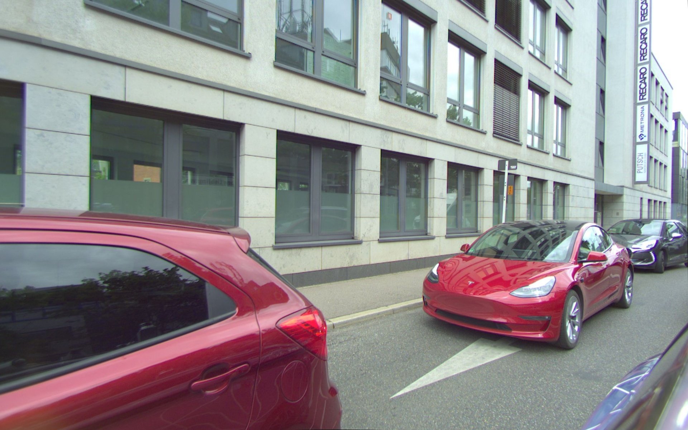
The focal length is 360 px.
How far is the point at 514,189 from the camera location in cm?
1092

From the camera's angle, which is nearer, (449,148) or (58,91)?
(58,91)

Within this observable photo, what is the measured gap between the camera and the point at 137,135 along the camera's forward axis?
7913 millimetres

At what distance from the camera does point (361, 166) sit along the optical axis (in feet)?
25.3

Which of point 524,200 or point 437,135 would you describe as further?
point 524,200

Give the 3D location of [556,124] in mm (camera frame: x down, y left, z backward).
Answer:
(-3563, -9271, -15187)

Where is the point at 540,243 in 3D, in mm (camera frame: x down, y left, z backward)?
(586, -3811, -6737)

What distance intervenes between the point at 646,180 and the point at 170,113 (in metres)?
30.8

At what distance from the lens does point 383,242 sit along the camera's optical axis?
8.12 meters

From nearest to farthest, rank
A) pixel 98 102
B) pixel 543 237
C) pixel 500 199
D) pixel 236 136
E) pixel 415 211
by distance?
1. pixel 98 102
2. pixel 236 136
3. pixel 543 237
4. pixel 415 211
5. pixel 500 199

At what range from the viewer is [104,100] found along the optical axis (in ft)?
15.6

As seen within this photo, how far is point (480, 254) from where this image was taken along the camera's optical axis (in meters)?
5.22

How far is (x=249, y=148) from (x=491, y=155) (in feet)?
27.7

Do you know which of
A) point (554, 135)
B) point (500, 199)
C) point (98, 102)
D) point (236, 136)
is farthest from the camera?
point (554, 135)

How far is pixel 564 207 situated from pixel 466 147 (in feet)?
30.7

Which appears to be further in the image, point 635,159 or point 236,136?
point 635,159

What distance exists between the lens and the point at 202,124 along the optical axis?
564cm

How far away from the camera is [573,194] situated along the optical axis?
16488 mm

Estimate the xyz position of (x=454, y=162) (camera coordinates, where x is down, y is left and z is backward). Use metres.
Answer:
(-1.35, -3.34, -10.30)

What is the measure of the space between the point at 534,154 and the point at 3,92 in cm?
1478

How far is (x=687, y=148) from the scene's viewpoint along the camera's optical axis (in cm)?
4308

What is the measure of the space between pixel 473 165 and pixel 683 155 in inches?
1872

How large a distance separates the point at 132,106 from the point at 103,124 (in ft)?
8.33
